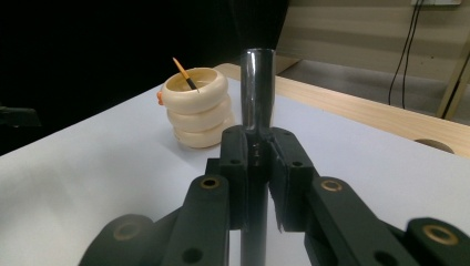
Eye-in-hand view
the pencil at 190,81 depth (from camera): 37.6 centimeters
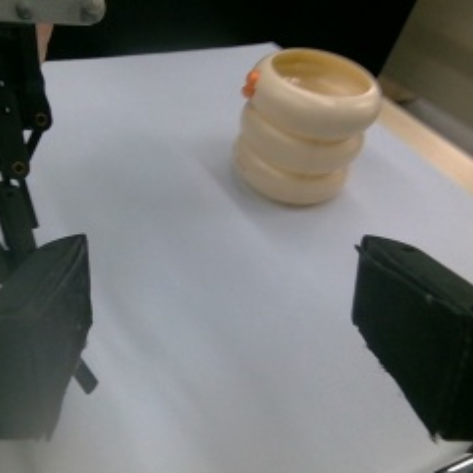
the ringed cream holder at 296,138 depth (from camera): 31.6 centimeters
